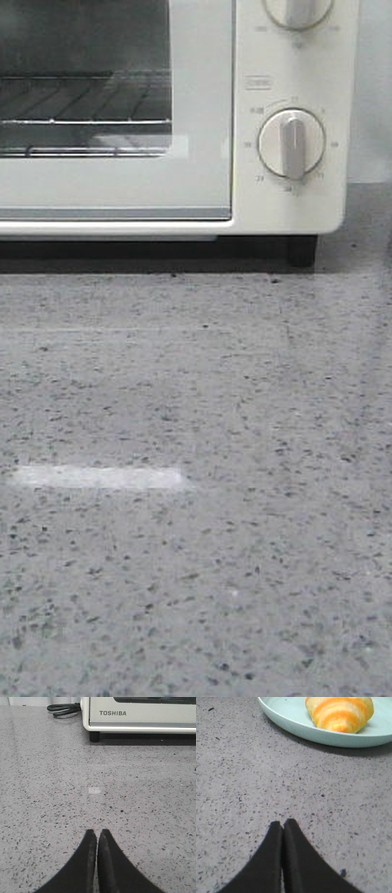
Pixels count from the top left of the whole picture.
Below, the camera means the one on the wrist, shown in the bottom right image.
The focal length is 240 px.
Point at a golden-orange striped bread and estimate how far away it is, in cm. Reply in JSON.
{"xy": [340, 706], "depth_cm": 27.1}
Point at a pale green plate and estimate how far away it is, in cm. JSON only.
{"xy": [283, 702], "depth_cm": 35.3}
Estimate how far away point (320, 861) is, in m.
0.08
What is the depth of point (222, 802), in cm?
18.5
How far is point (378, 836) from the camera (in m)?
0.18
